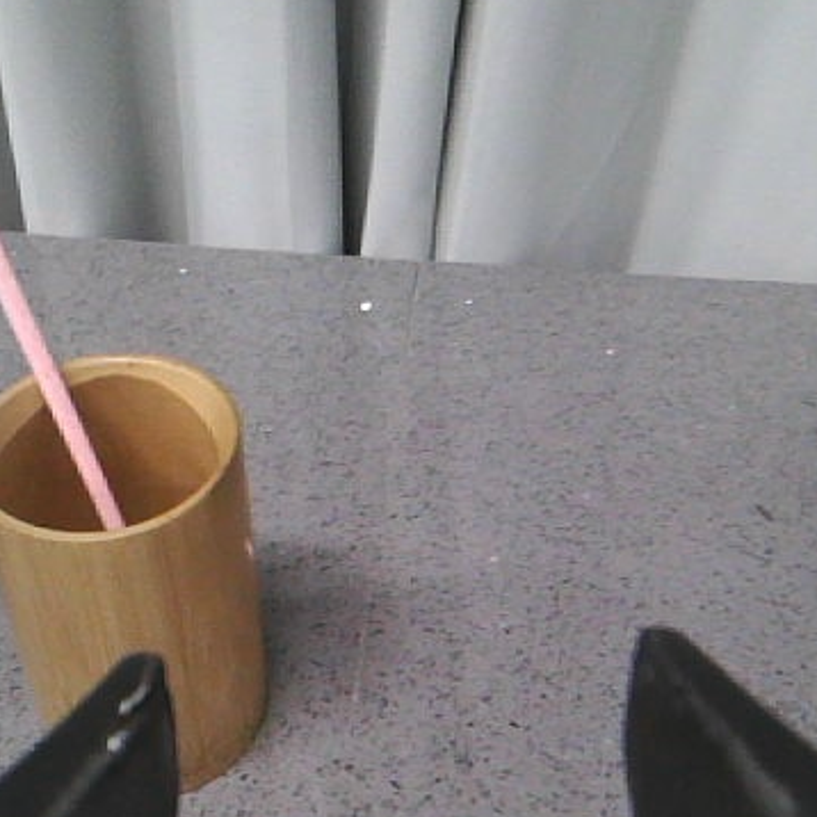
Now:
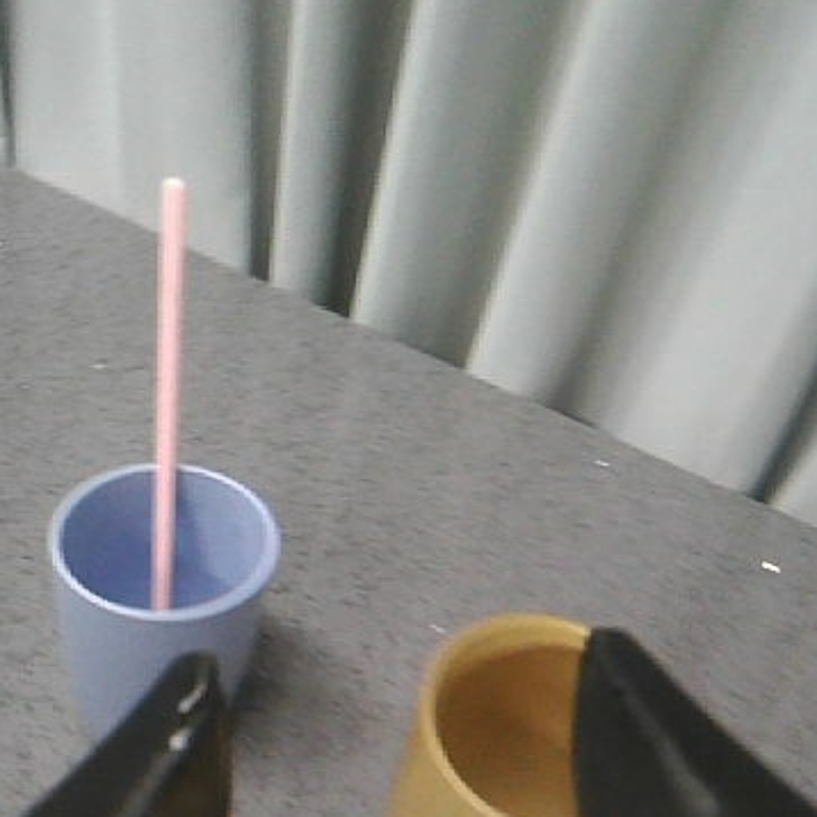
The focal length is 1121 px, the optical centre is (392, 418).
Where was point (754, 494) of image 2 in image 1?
[339, 251]
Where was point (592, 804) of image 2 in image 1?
on the gripper
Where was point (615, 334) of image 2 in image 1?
[154, 142]
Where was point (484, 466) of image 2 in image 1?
[60, 311]
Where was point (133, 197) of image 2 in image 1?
out of view
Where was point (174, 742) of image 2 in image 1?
on the gripper
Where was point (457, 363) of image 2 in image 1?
[22, 231]
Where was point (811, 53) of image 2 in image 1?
out of view
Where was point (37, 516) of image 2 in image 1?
out of view
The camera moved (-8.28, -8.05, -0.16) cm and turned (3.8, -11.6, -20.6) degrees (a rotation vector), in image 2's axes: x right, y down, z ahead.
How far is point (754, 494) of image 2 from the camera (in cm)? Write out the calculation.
In image 1: (339, 251)
Lens distortion: small
Corrected for the turn = (339, 251) rotated by (-3.8, 11.6, 20.6) degrees = (612, 356)
Shift in x = 612 - 754 = -142 px
Pixels from centre = 612 - 392 = 220 px
Depth = (focal length * move right - pixels from centre * move ahead) / shift = (1121 * (-8.28) - 220 * (-0.16)) / (-142) = (-9281.88 - (-35.2)) / (-142) = -9246.68 / (-142) = 65.1 cm
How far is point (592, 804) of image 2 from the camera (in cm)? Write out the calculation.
In image 1: it moves with the camera, so can't triangulate
Depth ≈ 10.6 cm
